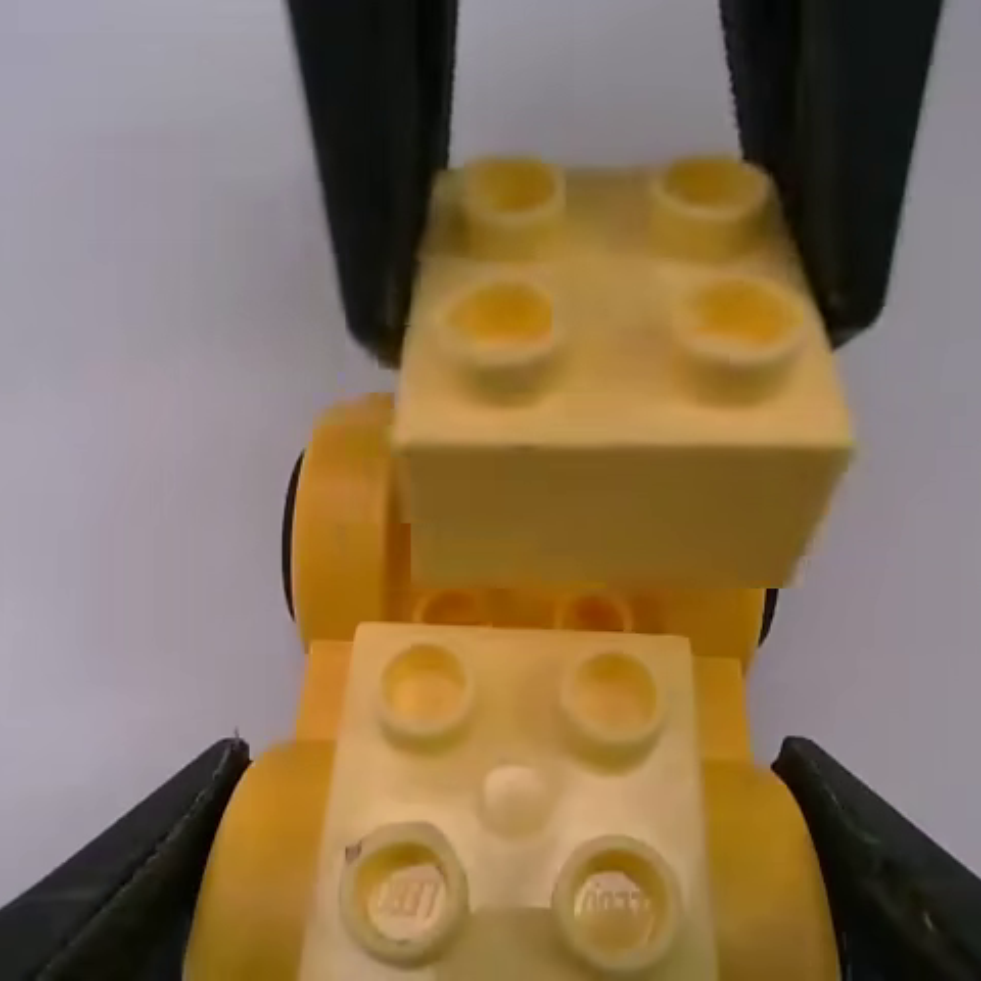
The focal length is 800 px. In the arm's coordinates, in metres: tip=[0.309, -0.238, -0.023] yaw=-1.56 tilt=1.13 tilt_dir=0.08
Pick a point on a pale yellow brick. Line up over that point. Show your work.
Pale yellow brick: pixel (518, 706)
Going straight down, the gripper lands at: (497, 787)
Gap right in the image ≈ 0.006 m
Gap up in the image ≈ -0.002 m
Image right, in the arm's axes = (cos(yaw), sin(yaw)) = (cos(-1.56), sin(-1.56)) = (0.011, -1.000)
Image up, in the arm's axes = (-sin(yaw), cos(yaw)) = (1.000, 0.011)
Move = gap right × image right + gap up × image up = 0.006 × (0.011, -1.000) + (-0.002) × (1.000, 0.011) = (-0.002, -0.006) m
New position = tip + move = (0.309, -0.238) + (-0.002, -0.006) = (0.307, -0.244) m
Distance to move = √((-0.002)² + (-0.006)²) = 0.006 m
Lined up to begin with (within 0.02 m)? 0.006 < 0.02, so yes
